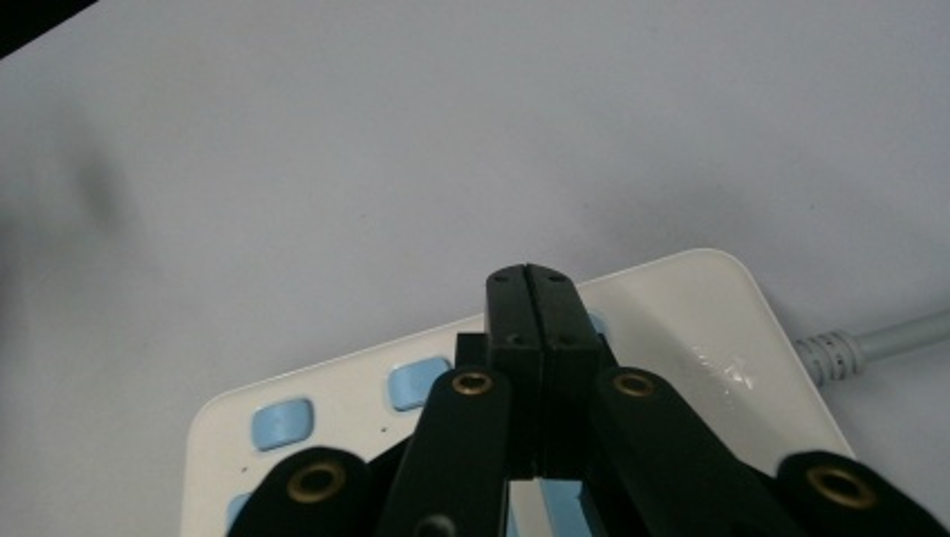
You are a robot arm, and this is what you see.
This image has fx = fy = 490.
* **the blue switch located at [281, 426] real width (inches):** 0.5
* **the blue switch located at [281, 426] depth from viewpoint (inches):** 5.4
